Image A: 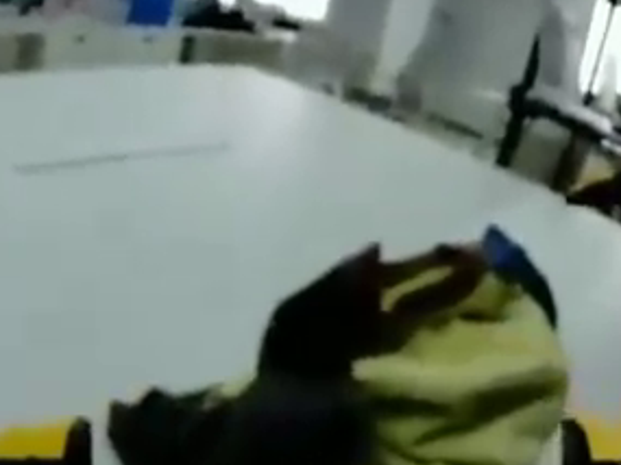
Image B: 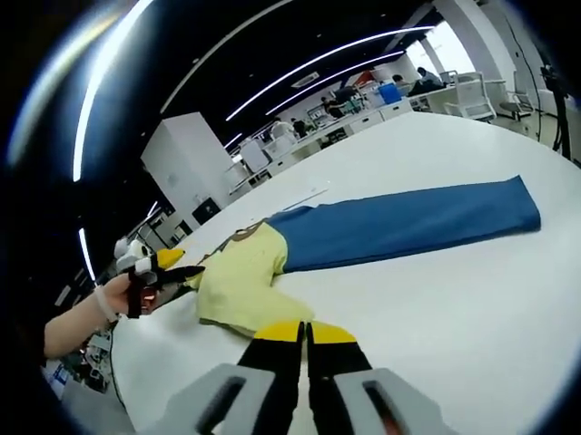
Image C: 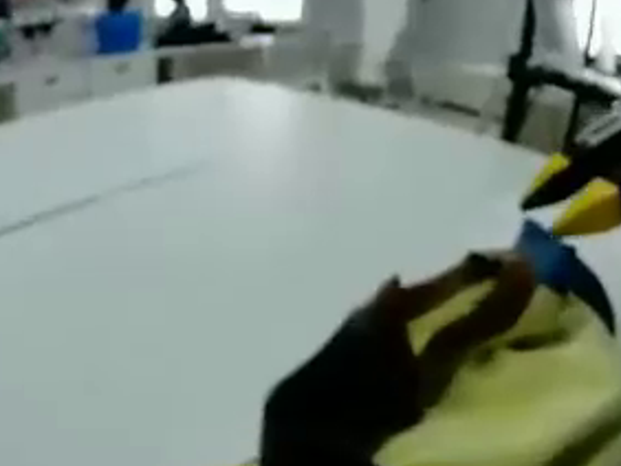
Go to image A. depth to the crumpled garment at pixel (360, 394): 7 inches
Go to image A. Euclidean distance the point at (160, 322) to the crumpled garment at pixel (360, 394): 6 inches
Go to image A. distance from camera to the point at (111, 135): 22 inches
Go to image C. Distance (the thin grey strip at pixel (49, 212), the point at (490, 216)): 17 inches
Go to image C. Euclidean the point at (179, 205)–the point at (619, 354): 15 inches
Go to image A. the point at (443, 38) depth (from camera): 179 inches
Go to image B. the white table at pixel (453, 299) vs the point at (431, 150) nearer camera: the white table at pixel (453, 299)
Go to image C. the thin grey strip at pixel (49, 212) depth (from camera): 17 inches
